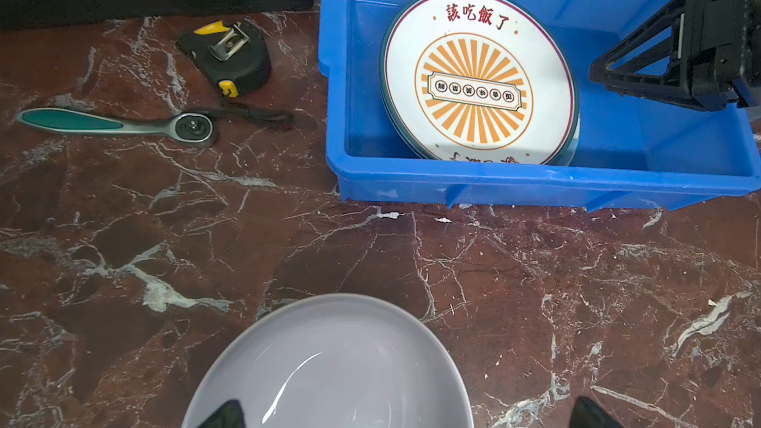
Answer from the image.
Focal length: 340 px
What's the horizontal direction, as seen in this image, that the tape measure should be moved to line up with the gripper? -> right
Should the gripper move right or left so that it ends up farther from the lavender bowl seen at (342, 401)? -> right
which way does the lavender bowl seen at (342, 401) need to move to get to the green-handled ratchet? left or right? -> left
Does a forward translation of 5cm leave the gripper's fingertips short of the point level with the lavender bowl seen at (342, 401)? -> yes
Which vertical direction in the image is the green-handled ratchet from the lavender bowl seen at (342, 401)? Answer up or down. -> up
